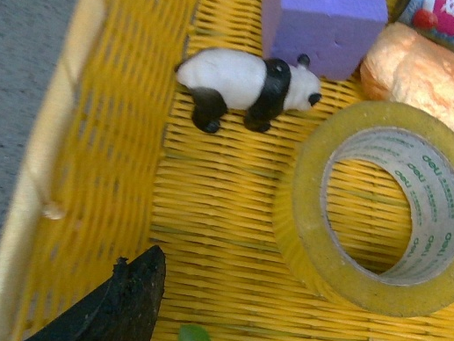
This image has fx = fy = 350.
Prompt: Which half, top or bottom, does the purple block located at column 323, row 20 occupy after the frame is given a three-quarter turn anticlockwise?
A: top
B: bottom
Response: B

Prompt: If a tool must reach the panda figurine from the side facing the purple block located at column 323, row 20, is that right or left, from the camera's view?
A: left
B: right
Response: B

Prompt: If the photo is trimmed a little at a time from the top, which of the purple block located at column 323, row 20 or the panda figurine gets cut off first?
A: the panda figurine
B: the purple block
Response: B

Prompt: To crop the purple block located at column 323, row 20 out of the photo while keeping the panda figurine, which edge should you trim from: top or bottom?
A: bottom
B: top
Response: B

